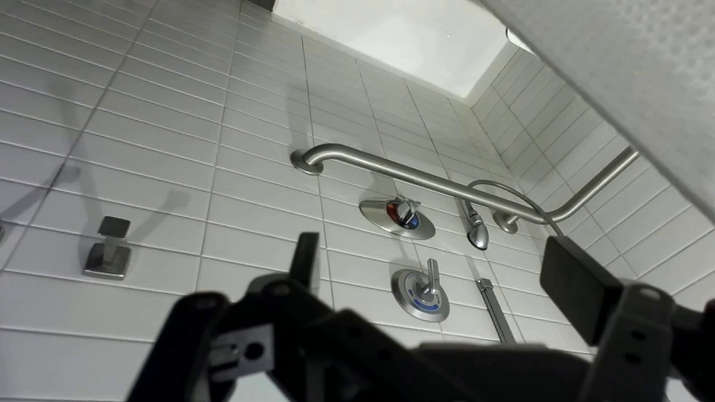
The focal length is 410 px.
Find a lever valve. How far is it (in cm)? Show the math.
Position in the image: (420, 297)
Edges: (411, 268), (428, 321)
Span in the image = sqrt((428 - 411)**2 + (321 - 268)**2) = 56 px
Actual span ~ 11.3 cm
Depth = focal length * actual span / span in the image = 410 * 11.3 / 56 = 82.7 cm
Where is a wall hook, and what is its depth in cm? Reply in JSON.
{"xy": [108, 257], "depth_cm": 56.5}
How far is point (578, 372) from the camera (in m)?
0.086
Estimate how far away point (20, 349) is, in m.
0.465
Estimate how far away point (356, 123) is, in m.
1.214
